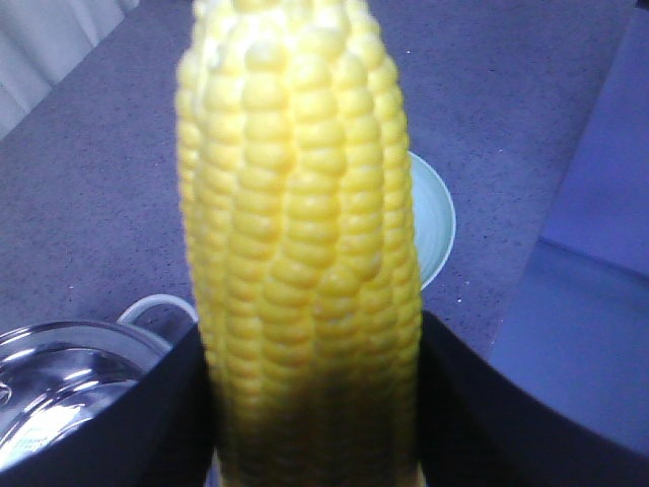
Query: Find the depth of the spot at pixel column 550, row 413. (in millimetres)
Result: I'd estimate 77 millimetres.
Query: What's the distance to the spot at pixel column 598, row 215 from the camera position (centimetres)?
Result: Depth: 108.3 centimetres.
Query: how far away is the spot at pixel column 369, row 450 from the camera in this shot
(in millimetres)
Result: Roughly 99 millimetres from the viewpoint.
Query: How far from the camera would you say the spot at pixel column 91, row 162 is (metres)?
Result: I'd estimate 0.596 metres.
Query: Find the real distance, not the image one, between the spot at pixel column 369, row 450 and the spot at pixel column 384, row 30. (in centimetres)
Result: I'd say 63.7 centimetres.
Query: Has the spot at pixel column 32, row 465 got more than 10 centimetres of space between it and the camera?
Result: no
